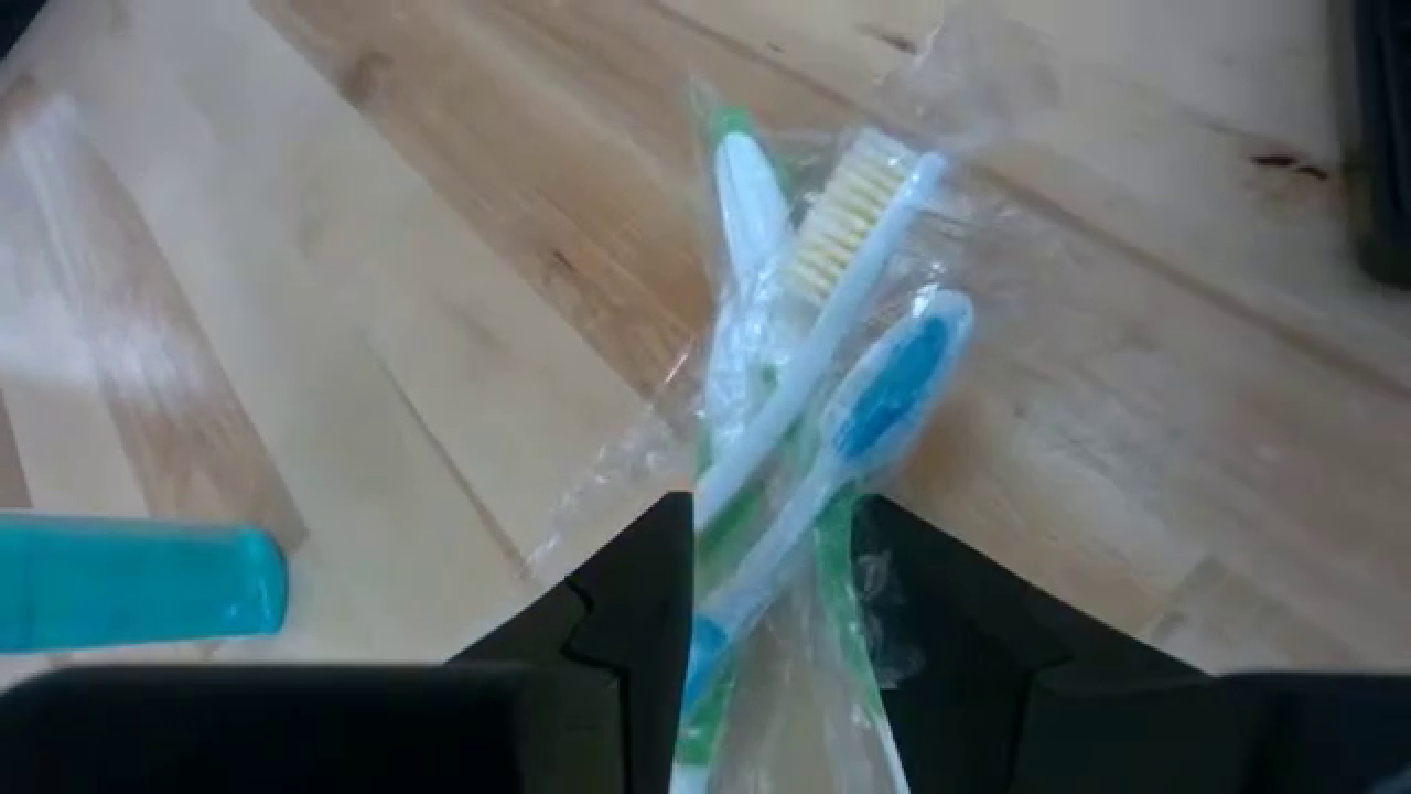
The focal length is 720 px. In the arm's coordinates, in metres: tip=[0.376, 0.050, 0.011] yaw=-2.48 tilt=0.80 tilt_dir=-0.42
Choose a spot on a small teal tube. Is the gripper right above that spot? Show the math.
Small teal tube: at (111, 581)
Where the gripper would land: (805, 534)
Error right in the picture ≈ -0.143 m
Error up in the picture ≈ -0.006 m
Picture right, in the arm's axes = (cos(yaw), sin(yaw)) = (cos(-2.48), sin(-2.48)) = (-0.789, -0.614)
Picture up, in the arm's axes = (-sin(yaw), cos(yaw)) = (0.614, -0.789)
Move = error right * picture right + error up * picture up = -0.143 * (-0.789, -0.614) + (-0.006) * (0.614, -0.789) = (0.109, 0.093) m
New position = tip + move = (0.376, 0.050) + (0.109, 0.093) = (0.485, 0.143) m
Length of the move = sqrt(0.109^2 + 0.093^2) = 0.143 m
Lined up (within 0.02 m)? 0.143 >= 0.02, so no
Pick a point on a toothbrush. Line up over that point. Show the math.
Toothbrush: at (885, 179)
Where the gripper would land: (805, 534)
Error right in the picture ≈ 0.020 m
Error up in the picture ≈ 0.059 m
Picture right, in the arm's axes = (cos(yaw), sin(yaw)) = (cos(-2.48), sin(-2.48)) = (-0.789, -0.614)
Picture up, in the arm's axes = (-sin(yaw), cos(yaw)) = (0.614, -0.789)
Move = error right * picture right + error up * picture up = 0.020 * (-0.789, -0.614) + 0.059 * (0.614, -0.789) = (0.020, -0.059) m
New position = tip + move = (0.376, 0.050) + (0.020, -0.059) = (0.396, -0.009) m
Length of the move = sqrt(0.020^2 + (-0.059)^2) = 0.062 m
Lined up to begin with (within 0.02 m)? 0.062 >= 0.02, so no
